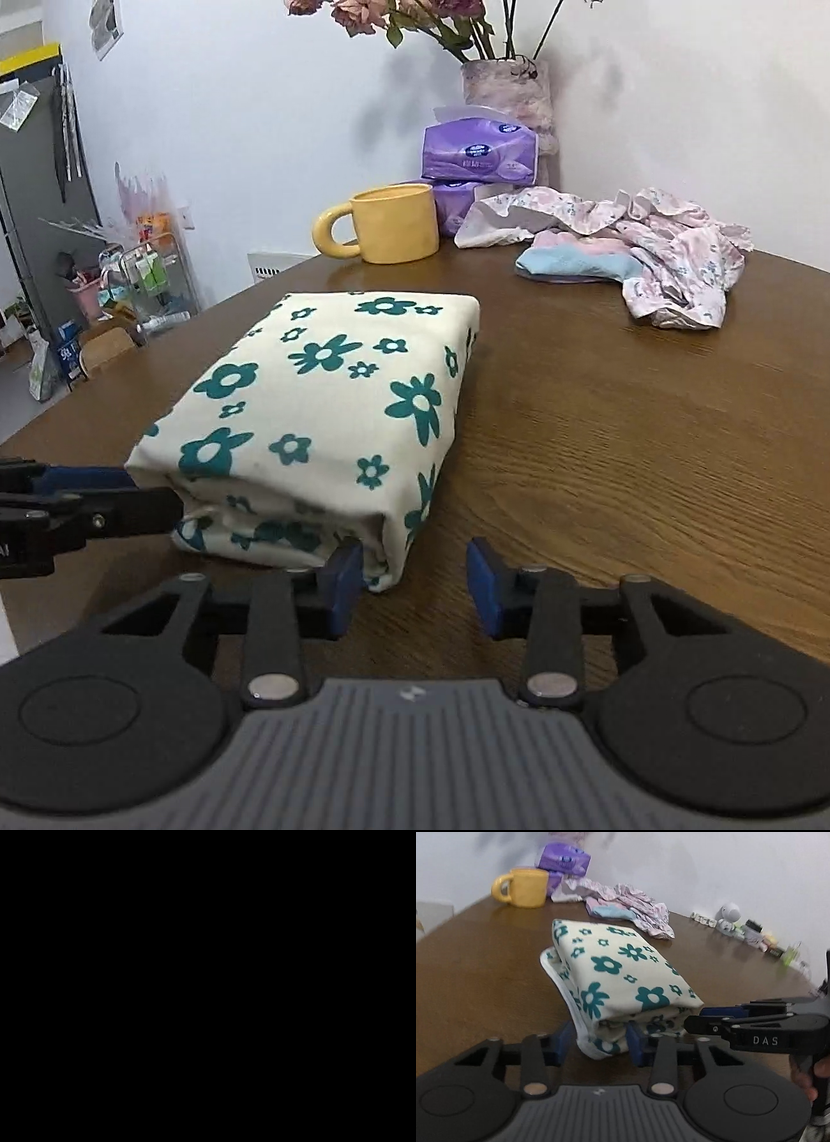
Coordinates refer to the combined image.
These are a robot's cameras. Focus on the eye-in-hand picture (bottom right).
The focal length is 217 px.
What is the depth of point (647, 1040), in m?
0.11
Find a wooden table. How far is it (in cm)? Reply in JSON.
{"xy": [463, 953], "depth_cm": 26.6}
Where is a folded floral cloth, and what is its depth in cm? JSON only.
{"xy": [623, 973], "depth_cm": 19.0}
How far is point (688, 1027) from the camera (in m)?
0.20
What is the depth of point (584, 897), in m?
0.57
